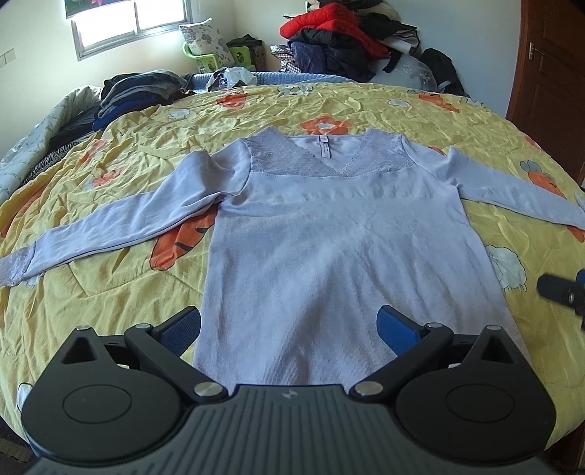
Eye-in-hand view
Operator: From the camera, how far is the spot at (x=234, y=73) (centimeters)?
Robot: ~83.5 centimeters.
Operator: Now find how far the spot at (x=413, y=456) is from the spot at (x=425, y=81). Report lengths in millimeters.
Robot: ~1893 millimeters.
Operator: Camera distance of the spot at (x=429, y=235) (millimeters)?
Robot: ~268 millimeters.
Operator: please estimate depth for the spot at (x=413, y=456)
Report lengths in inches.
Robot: ~1.4 inches.
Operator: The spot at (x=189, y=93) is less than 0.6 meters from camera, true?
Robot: No.
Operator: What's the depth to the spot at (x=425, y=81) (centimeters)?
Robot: ~135.5 centimeters.
